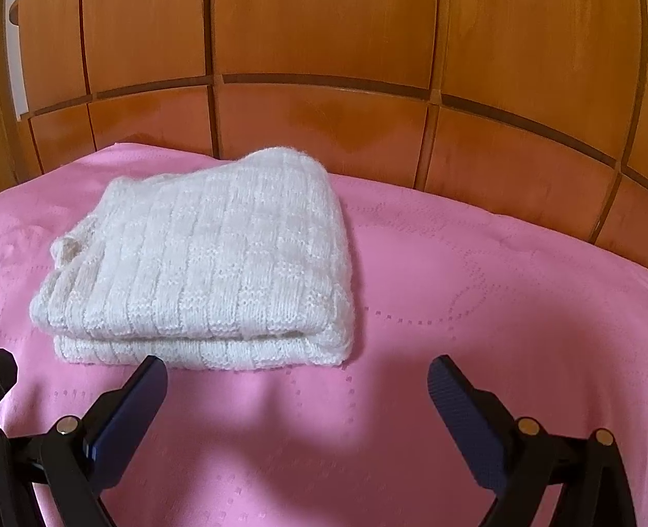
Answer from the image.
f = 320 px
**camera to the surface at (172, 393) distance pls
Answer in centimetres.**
Close to 18 centimetres.

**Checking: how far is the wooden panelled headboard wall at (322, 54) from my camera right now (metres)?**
I'd estimate 0.44 metres.

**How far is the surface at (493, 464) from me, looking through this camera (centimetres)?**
That's 6 centimetres.

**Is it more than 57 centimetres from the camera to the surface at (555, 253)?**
no

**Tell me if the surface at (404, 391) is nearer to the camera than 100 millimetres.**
no

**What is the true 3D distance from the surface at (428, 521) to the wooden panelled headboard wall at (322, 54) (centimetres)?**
Close to 58 centimetres.

